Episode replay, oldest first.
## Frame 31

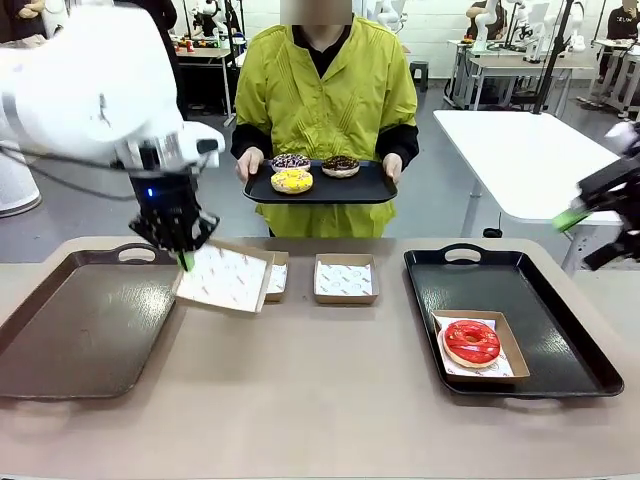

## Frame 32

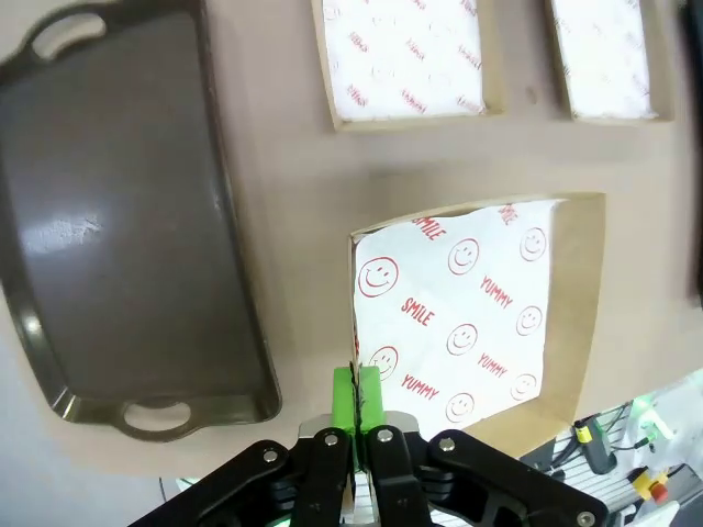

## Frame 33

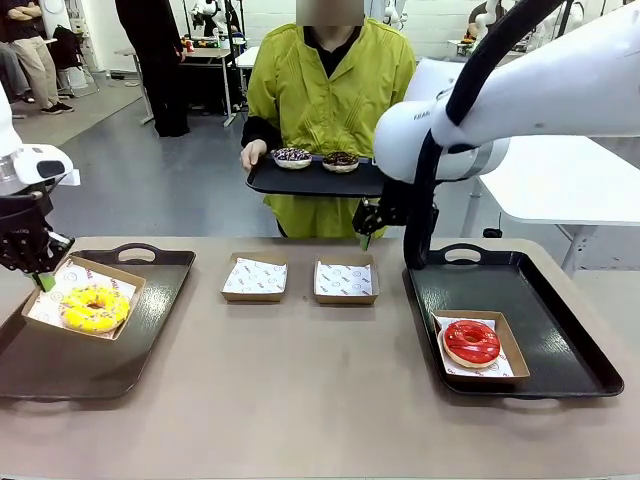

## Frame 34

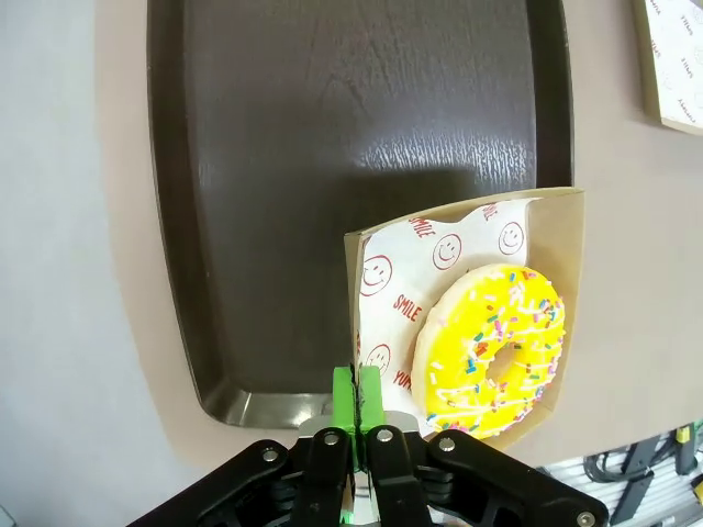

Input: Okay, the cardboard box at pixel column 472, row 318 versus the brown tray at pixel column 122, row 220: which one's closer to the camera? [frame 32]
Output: The cardboard box.
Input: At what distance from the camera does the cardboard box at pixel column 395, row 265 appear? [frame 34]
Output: 14.5 cm.
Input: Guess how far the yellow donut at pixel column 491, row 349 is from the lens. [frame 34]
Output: 16.8 cm.
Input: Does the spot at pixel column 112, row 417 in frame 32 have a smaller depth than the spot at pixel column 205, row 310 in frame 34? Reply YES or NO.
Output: NO.
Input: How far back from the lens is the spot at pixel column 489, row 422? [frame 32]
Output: 18.7 cm.
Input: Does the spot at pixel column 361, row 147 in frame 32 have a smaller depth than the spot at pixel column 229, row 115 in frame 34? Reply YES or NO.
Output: NO.
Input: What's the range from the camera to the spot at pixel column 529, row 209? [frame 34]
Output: 17.7 cm.
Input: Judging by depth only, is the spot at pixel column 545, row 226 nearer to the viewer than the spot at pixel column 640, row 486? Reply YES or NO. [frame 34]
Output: YES.
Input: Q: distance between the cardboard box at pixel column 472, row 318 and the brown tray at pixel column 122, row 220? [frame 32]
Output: 29.6 cm.
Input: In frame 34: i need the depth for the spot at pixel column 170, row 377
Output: 32.7 cm.
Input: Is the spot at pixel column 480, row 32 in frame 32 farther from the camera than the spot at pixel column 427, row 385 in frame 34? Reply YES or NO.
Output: YES.
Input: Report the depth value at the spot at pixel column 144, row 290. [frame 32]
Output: 32.6 cm.
